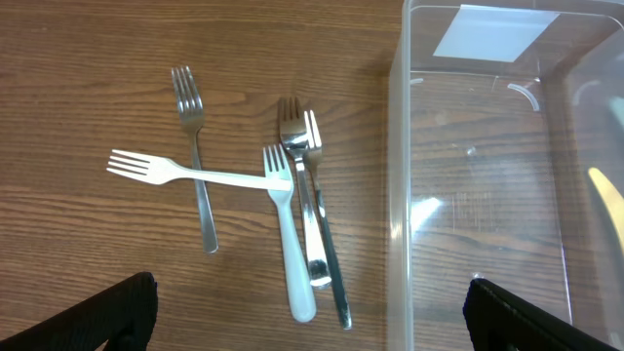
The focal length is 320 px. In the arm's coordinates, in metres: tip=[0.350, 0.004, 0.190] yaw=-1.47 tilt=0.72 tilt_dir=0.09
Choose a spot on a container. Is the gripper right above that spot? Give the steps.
Container: at (505, 101)
Going straight down, the gripper lands at: (309, 270)
Error right in the picture ≈ 0.202 m
Error up in the picture ≈ 0.170 m
Picture right, in the arm's axes = (cos(yaw), sin(yaw)) = (cos(-1.47), sin(-1.47)) = (0.101, -0.995)
Picture up, in the arm's axes = (-sin(yaw), cos(yaw)) = (0.995, 0.101)
Move = error right × picture right + error up × picture up = 0.202 × (0.101, -0.995) + 0.170 × (0.995, 0.101) = (0.190, -0.184) m
Target = tip + move = (0.350, 0.004) + (0.190, -0.184) = (0.540, -0.180) m
Length of the move = √(0.190² + (-0.184)²) = 0.264 m
Lined up (within 0.02 m)? 0.264 ≥ 0.02, so no
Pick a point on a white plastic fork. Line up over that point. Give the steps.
White plastic fork: at (154, 170)
Going straight down, the gripper lands at: (309, 270)
Error right in the picture ≈ -0.152 m
Error up in the picture ≈ 0.092 m
Picture right, in the arm's axes = (cos(yaw), sin(yaw)) = (cos(-1.47), sin(-1.47)) = (0.101, -0.995)
Picture up, in the arm's axes = (-sin(yaw), cos(yaw)) = (0.995, 0.101)
Move = error right × picture right + error up × picture up = -0.152 × (0.101, -0.995) + 0.092 × (0.995, 0.101) = (0.076, 0.161) m
Target = tip + move = (0.350, 0.004) + (0.076, 0.161) = (0.426, 0.165) m
Length of the move = √(0.076² + 0.161²) = 0.178 m
Lined up before the move (within 0.02 m)? 0.178 ≥ 0.02, so no
